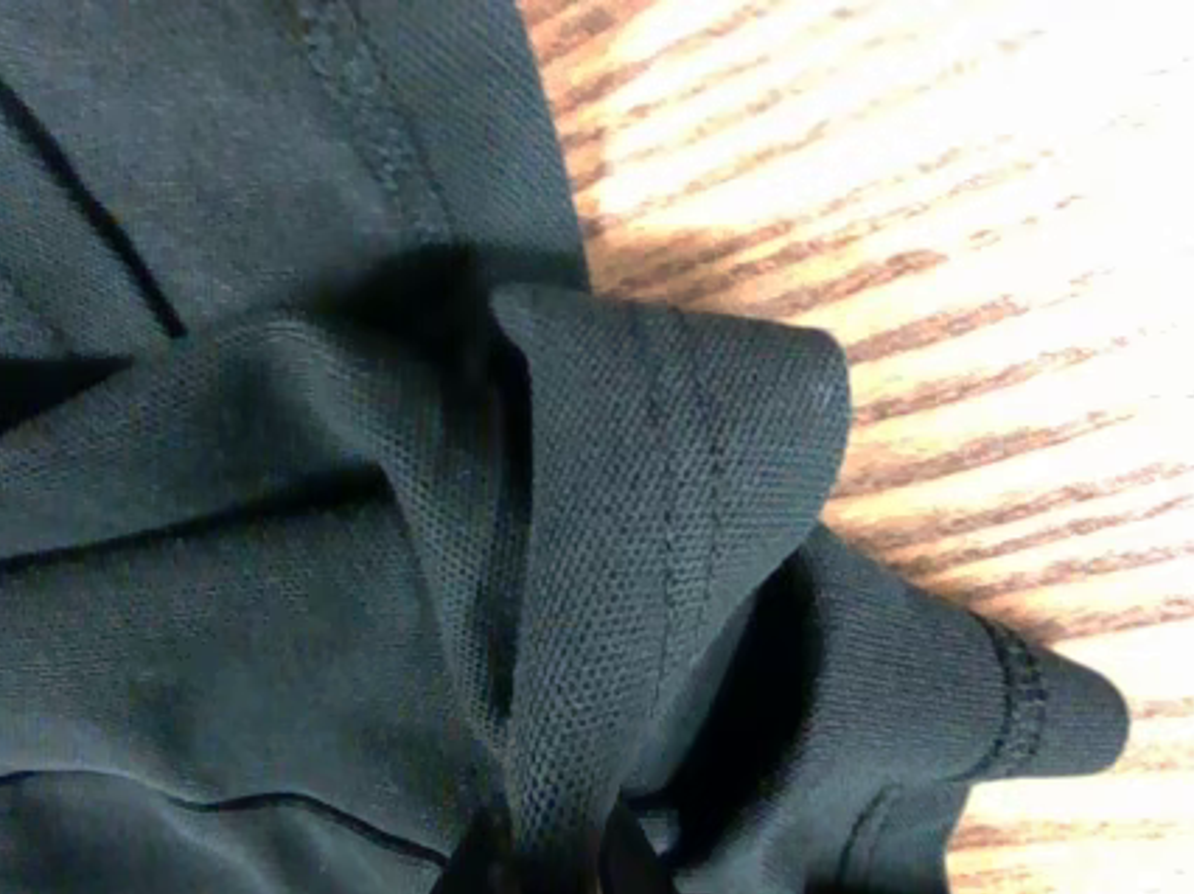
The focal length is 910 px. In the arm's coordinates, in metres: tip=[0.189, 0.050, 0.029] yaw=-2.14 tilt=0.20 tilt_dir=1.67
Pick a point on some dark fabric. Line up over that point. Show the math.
Dark fabric: pixel (256, 536)
Where the gripper would land: (616, 588)
Offset right in the picture ≈ -0.044 m
Offset up in the picture ≈ 0.015 m
Picture right, in the arm's axes = (cos(yaw), sin(yaw)) = (cos(-2.14), sin(-2.14)) = (-0.539, -0.842)
Picture up, in the arm's axes = (-sin(yaw), cos(yaw)) = (0.842, -0.539)
Move = offset right × picture right + offset up × picture up = -0.044 × (-0.539, -0.842) + 0.015 × (0.842, -0.539) = (0.036, 0.029) m
Goal = tip + move = (0.189, 0.050) + (0.036, 0.029) = (0.225, 0.079) m
Distance to move = √(0.036² + 0.029²) = 0.046 m
Already lined up (within 0.02 m)? 0.046 ≥ 0.02, so no
